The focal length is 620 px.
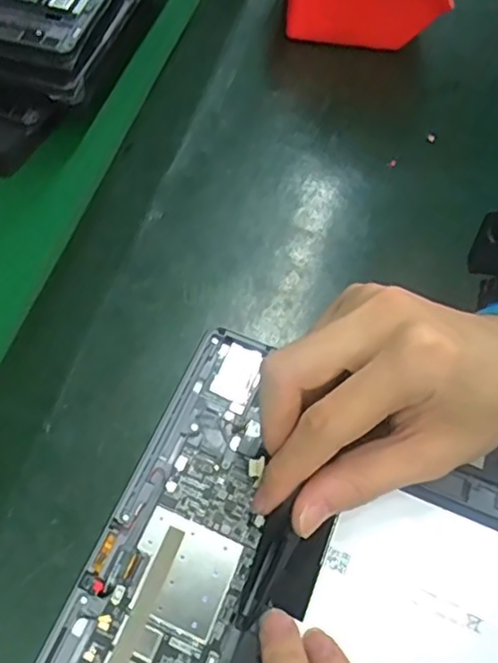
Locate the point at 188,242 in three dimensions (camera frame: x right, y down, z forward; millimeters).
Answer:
(-40, -58, 398)

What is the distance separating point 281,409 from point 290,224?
20.6 centimetres

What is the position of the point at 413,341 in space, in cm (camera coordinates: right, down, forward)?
(5.7, 0.4, 21.9)

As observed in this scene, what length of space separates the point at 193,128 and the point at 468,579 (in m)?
0.35

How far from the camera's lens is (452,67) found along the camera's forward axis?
0.56 meters

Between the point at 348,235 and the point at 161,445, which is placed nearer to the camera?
the point at 161,445

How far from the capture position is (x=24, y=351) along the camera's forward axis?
0.34 meters

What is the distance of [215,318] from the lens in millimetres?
368

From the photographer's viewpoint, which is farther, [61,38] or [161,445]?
[61,38]

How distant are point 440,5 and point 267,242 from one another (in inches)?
10.56

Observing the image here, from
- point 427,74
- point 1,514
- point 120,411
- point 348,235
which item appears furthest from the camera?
point 427,74

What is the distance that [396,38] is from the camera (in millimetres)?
538

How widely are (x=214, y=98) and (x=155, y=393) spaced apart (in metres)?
0.27

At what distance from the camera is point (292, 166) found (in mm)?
452

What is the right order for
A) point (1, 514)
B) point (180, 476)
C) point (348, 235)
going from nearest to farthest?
point (180, 476)
point (1, 514)
point (348, 235)

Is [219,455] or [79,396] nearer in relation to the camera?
[219,455]

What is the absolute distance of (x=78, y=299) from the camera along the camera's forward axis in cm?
35.9

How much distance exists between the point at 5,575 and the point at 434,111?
51.0 cm

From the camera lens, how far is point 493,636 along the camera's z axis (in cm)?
23.8

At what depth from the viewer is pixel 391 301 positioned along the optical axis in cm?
23.6

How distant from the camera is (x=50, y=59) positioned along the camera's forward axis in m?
0.39

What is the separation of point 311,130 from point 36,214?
0.21 meters

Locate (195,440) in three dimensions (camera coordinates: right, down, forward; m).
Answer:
(-0.024, 0.047, 0.265)
